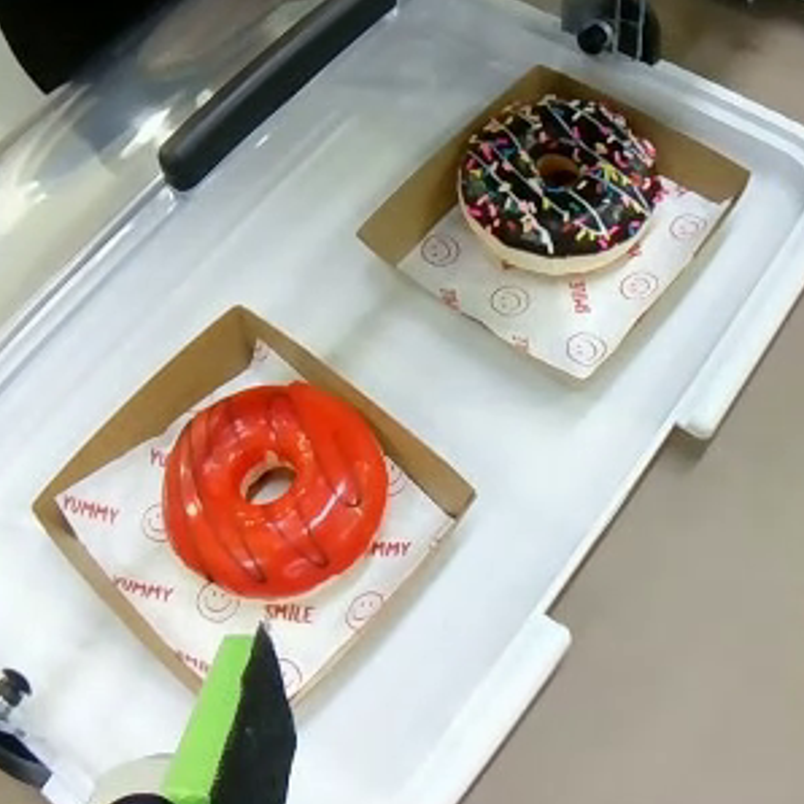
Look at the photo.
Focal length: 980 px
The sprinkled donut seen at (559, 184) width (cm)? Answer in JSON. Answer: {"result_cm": 9.1}
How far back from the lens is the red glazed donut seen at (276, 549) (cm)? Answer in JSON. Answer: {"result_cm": 35.8}
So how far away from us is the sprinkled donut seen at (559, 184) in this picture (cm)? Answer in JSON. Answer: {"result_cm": 44.9}
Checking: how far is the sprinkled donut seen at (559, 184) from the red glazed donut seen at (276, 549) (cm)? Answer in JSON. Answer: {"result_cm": 20.8}
